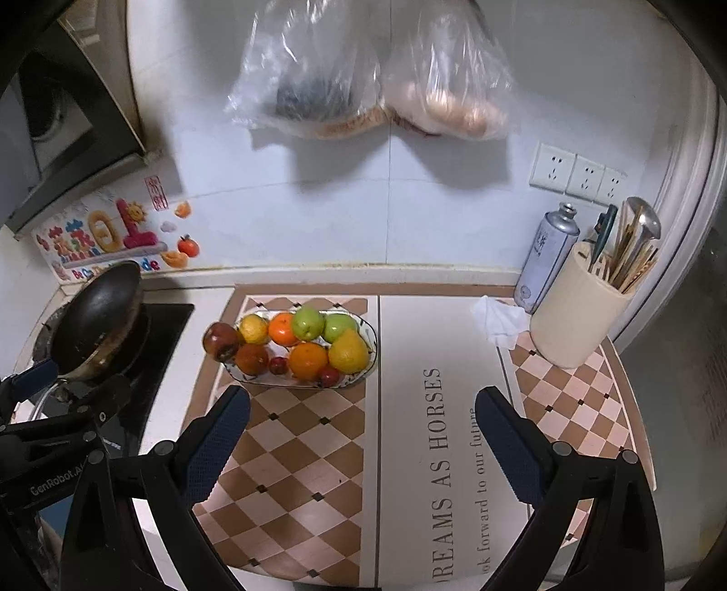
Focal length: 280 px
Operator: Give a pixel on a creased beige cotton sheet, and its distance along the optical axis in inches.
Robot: I don't see any creased beige cotton sheet in this image.
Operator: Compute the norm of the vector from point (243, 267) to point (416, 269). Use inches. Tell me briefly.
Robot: Best guess: 14.9in.
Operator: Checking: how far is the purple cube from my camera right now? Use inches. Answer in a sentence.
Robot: There isn't a purple cube in this view.
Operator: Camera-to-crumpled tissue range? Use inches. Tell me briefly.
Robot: Looks like 20.1in.
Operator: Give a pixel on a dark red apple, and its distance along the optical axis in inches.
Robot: (221, 340), 15.9in
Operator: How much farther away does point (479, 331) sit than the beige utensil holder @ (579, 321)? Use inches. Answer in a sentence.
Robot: I'd say 5.5in.
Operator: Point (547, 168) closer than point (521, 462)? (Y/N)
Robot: N
